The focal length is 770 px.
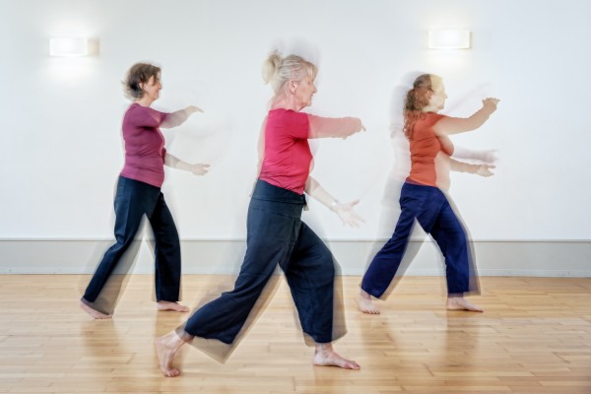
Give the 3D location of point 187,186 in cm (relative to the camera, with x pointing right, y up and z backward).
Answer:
(-78, 8, -562)

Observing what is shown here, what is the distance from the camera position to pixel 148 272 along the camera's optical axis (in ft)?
18.5

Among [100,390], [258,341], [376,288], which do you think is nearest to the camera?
[100,390]

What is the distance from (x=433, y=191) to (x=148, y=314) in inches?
66.6

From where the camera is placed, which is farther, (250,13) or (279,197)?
(250,13)

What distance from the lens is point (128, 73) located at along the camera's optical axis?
13.5ft

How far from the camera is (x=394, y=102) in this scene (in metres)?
5.61

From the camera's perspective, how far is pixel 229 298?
2.92 metres

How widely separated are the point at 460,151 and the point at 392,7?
114 cm

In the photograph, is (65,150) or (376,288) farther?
(65,150)

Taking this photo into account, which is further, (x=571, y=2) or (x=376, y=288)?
(x=571, y=2)

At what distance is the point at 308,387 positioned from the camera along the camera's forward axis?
2.88 metres

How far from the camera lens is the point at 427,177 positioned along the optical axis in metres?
4.24

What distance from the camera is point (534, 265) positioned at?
18.5 feet

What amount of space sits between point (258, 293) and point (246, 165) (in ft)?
8.97

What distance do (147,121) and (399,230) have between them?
4.90ft

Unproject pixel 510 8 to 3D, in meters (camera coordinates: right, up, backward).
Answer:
(1.54, 1.35, -5.53)

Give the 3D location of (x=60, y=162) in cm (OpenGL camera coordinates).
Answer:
(-171, 25, -562)

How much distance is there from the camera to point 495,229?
564 centimetres

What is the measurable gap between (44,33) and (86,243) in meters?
1.54

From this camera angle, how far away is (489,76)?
5570 mm

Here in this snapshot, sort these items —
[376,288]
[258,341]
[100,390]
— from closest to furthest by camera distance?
[100,390] → [258,341] → [376,288]

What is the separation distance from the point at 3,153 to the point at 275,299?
7.86ft
